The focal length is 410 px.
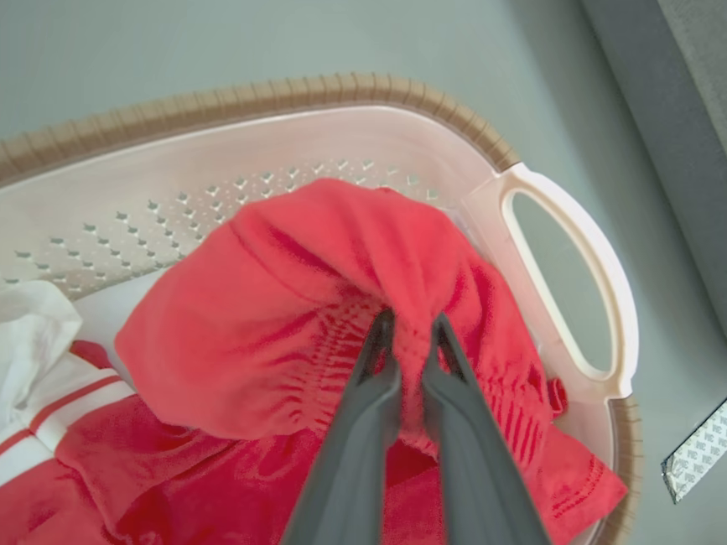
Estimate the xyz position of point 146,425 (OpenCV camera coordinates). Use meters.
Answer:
(-0.096, 0.068, 0.186)

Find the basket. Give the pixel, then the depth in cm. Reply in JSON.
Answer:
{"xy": [200, 109], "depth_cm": 14.7}

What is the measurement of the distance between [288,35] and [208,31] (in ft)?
0.196

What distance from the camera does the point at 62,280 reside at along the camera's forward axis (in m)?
0.195

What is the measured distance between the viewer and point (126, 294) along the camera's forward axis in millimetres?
224

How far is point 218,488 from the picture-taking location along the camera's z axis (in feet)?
0.633

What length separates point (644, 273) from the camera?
15.37 inches

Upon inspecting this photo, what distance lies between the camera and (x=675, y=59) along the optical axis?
305mm

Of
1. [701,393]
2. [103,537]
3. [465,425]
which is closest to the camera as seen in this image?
[465,425]

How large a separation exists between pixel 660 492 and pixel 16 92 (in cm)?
59.4

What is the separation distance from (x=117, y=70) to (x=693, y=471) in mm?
595

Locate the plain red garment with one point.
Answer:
[267, 322]

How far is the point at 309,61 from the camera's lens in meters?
0.340

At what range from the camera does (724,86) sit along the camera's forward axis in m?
0.279

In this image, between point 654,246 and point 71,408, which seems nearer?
point 71,408

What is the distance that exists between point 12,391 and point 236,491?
0.332ft

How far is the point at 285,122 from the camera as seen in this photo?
0.169 meters

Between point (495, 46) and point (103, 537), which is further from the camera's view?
point (495, 46)

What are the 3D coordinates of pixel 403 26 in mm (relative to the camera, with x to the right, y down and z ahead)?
(37, -224, 375)
